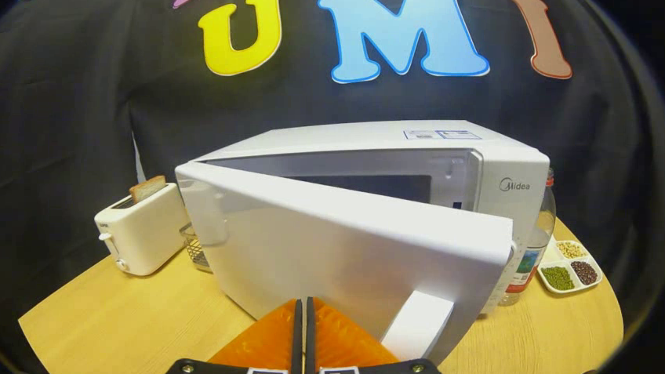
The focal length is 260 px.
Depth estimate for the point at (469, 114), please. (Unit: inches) 18.5
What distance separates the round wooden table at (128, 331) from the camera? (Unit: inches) 9.6
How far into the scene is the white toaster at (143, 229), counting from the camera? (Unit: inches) 16.0
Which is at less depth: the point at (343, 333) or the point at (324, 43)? point at (343, 333)
